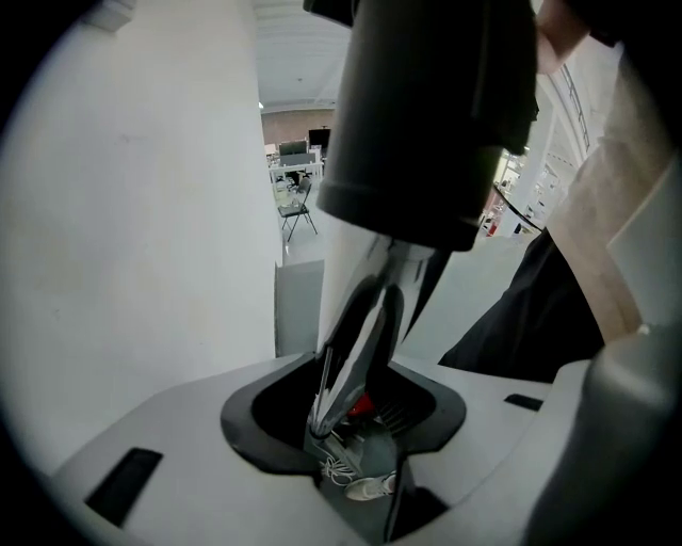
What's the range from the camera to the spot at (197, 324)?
29.4 centimeters.
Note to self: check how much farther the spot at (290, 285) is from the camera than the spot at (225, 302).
90.3 centimeters.
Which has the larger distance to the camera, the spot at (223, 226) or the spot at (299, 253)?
The spot at (299, 253).
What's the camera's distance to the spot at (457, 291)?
119.2 centimeters.
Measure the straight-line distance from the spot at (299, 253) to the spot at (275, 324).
133.0 centimeters.
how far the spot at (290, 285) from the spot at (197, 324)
106.8 centimeters.
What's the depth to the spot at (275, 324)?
102.1 centimeters.
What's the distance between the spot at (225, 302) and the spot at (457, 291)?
156.2 centimeters.
